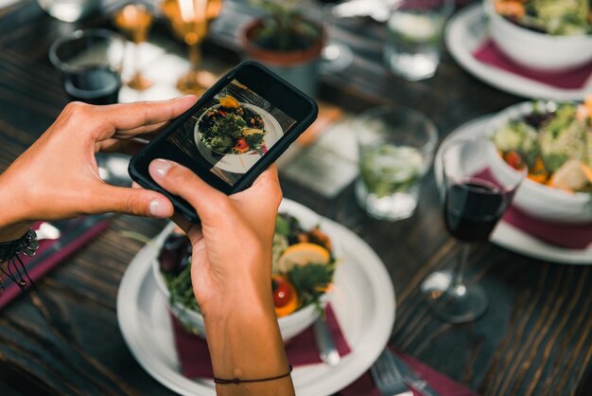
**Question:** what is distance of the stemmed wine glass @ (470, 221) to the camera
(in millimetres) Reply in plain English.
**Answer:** The stemmed wine glass @ (470, 221) is at a depth of 869 millimeters.

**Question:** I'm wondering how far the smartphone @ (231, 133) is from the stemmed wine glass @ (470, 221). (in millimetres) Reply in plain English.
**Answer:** The direct distance between the stemmed wine glass @ (470, 221) and the smartphone @ (231, 133) works out to 243 millimeters.

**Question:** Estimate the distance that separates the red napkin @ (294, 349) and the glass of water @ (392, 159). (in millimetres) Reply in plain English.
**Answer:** The distance of the red napkin @ (294, 349) from the glass of water @ (392, 159) is about 273 millimeters.

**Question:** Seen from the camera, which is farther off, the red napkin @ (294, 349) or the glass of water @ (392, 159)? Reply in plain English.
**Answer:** Given the red napkin @ (294, 349) and the glass of water @ (392, 159), the farther one from the lens is the glass of water.

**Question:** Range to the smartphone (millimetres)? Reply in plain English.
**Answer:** From the viewpoint of this photo, the smartphone is 759 millimeters away.

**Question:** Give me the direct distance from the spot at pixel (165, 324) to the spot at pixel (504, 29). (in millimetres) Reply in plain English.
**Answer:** The estimated distance from the spot at pixel (504, 29) to the spot at pixel (165, 324) is 556 millimeters.

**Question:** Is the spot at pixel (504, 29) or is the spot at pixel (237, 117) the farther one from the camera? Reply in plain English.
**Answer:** Looking at the spot at pixel (504, 29) and the spot at pixel (237, 117), the one further back is the spot at pixel (504, 29).

